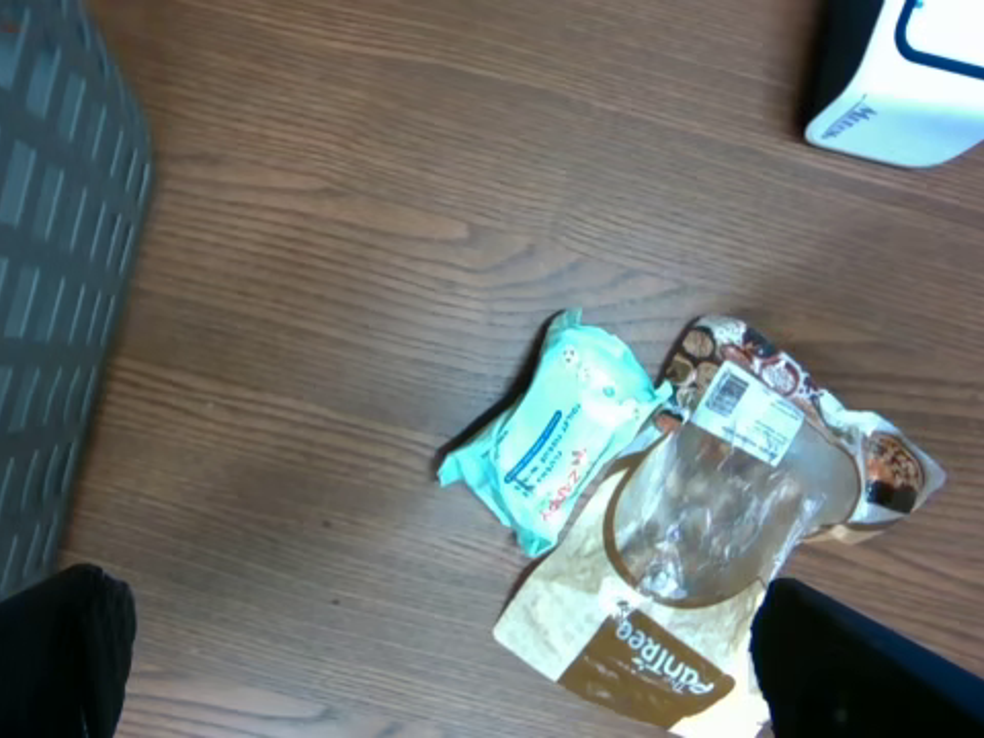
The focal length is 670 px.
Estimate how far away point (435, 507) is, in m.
0.381
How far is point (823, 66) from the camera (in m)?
0.395
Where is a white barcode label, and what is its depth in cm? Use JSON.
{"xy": [747, 413], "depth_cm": 36.1}
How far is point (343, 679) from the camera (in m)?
0.376
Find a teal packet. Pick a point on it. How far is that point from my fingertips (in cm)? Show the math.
Where the fingertips would meet: at (431, 607), depth ≈ 9.5 cm
Teal packet: at (527, 464), depth ≈ 35.4 cm
Forward = object depth - fingertip depth = 35.4 - 9.5 = 25.9 cm
Right of the fingertips ≈ 4.8 cm
Down from the fingertips ≈ 1.5 cm
Straight-line distance = √(forward² + right² + down²) = √(25.9² + 4.8² + 1.5²) = 26.4 cm
